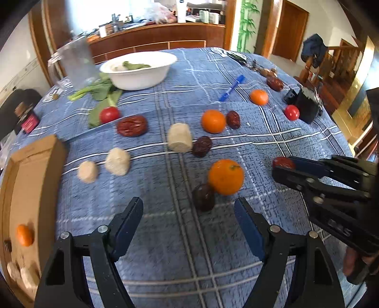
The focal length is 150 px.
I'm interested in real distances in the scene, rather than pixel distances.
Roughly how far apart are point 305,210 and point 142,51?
0.928 m

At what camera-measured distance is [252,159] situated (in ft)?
0.556

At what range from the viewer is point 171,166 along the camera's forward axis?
0.163 meters

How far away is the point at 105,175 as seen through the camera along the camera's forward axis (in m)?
0.154

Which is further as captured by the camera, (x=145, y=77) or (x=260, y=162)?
(x=145, y=77)

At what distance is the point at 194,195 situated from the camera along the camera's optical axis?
0.428 ft

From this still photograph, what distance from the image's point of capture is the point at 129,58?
255 millimetres

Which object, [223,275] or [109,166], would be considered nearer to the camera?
[223,275]

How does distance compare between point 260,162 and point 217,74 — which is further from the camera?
point 217,74

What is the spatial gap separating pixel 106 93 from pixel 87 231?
0.243 m

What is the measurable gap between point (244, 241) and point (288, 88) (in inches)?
13.81

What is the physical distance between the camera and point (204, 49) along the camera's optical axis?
0.377 metres

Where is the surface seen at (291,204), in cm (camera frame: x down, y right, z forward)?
(5.4, 12.1, 13.5)

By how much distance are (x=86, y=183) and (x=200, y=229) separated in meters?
0.144

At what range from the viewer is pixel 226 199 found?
0.143m

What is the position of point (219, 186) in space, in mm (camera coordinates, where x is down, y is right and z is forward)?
(25, 28, 131)

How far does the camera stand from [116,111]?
0.620 ft
